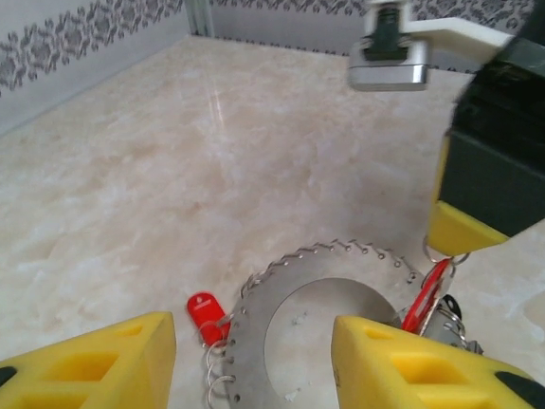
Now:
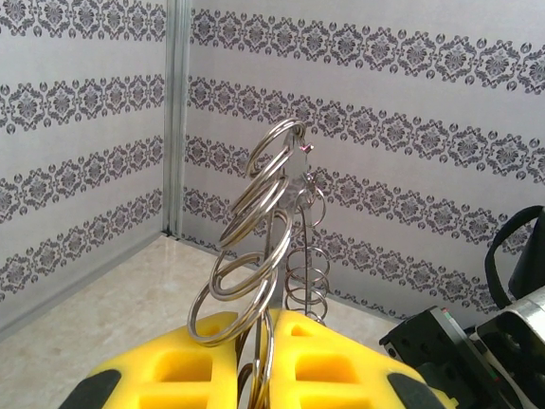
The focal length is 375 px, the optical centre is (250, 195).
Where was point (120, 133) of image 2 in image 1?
out of view
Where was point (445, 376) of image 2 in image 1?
moved
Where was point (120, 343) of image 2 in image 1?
[126, 125]
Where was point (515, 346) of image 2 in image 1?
moved
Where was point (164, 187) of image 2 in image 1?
out of view
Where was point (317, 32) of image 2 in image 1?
out of view
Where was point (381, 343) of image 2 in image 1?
moved
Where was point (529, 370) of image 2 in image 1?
out of view
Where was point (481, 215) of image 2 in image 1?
out of view
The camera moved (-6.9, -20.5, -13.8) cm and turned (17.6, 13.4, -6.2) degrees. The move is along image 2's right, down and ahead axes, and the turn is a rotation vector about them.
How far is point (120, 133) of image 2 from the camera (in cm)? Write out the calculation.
In image 1: out of view, so can't triangulate
Depth by eye ~ 74.5 cm
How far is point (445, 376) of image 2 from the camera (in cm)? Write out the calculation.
In image 1: it moved, so can't triangulate
Depth by eye ~ 19.4 cm
